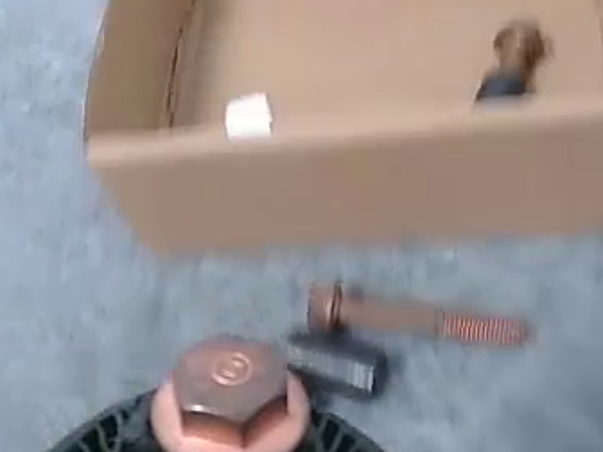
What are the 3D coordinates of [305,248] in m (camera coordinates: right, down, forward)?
(0.002, 0.009, 0.314)

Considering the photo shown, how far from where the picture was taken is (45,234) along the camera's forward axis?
34.9 cm

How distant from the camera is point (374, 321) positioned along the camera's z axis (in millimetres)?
292

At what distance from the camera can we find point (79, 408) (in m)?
0.300

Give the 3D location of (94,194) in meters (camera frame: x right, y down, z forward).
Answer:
(-0.091, -0.014, 0.356)

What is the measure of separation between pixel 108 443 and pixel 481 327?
0.191m

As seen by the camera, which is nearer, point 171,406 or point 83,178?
point 171,406

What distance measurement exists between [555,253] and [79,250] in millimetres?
191

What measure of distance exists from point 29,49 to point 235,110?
0.422 feet

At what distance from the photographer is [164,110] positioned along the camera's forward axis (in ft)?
1.177

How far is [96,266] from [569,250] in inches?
7.35

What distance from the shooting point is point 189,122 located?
0.364 meters

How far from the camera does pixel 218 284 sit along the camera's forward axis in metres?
0.318

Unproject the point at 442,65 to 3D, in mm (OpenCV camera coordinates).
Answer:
(60, -68, 353)

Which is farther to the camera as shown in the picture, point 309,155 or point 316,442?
point 309,155

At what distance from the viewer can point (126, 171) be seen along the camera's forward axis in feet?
0.909

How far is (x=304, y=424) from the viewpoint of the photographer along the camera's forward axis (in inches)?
4.54

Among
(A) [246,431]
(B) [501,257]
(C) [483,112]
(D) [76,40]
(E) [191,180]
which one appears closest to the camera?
(A) [246,431]

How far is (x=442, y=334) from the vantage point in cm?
28.4

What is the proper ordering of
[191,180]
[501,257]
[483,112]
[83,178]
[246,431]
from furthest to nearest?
[83,178], [501,257], [191,180], [483,112], [246,431]

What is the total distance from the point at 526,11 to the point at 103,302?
0.716ft

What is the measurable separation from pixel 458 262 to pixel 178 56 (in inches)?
6.56

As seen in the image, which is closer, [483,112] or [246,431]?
[246,431]
